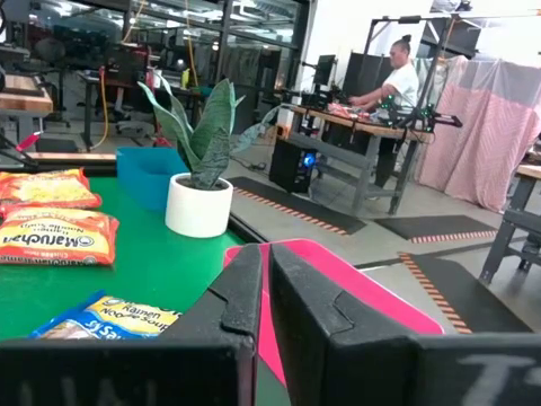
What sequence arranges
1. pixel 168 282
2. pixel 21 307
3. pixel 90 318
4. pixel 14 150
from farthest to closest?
pixel 14 150, pixel 168 282, pixel 21 307, pixel 90 318

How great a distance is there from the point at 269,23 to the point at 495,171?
1765 mm

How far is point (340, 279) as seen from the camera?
0.399m

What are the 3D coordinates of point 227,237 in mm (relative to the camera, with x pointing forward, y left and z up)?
(568, 69, -54)

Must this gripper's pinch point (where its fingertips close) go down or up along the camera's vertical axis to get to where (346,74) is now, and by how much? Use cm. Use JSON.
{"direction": "up", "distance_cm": 73.3}

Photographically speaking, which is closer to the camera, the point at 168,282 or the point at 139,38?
the point at 168,282

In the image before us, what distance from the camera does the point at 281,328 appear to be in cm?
9.1

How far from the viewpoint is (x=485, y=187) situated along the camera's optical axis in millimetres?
2595

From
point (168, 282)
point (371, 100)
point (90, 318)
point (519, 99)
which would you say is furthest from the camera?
point (519, 99)

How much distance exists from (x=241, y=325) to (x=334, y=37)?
8.450 ft

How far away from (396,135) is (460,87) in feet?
3.717

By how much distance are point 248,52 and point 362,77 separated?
751mm

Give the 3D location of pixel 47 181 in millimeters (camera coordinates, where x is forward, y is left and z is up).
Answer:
(535, 344, 34)

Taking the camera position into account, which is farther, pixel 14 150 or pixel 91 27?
pixel 91 27

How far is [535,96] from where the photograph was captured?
2.334 meters

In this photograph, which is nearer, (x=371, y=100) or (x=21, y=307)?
(x=21, y=307)

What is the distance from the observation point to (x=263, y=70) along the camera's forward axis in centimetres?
236.5

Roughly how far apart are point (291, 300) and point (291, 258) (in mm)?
14

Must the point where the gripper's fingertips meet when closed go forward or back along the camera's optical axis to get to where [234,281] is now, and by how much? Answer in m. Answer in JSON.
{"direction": "back", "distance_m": 0.031}

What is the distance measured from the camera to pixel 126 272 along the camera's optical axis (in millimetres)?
421

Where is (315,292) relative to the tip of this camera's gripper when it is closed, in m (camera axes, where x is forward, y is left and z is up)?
(-0.034, -0.009, 0.000)

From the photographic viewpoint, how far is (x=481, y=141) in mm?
2556

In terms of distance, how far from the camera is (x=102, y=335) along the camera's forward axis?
241 millimetres

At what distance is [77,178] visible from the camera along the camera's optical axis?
22.45 inches

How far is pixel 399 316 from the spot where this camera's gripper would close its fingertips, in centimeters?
27.8

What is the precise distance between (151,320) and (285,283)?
206 mm

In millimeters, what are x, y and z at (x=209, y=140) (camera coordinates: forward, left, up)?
(506, 86, 87)
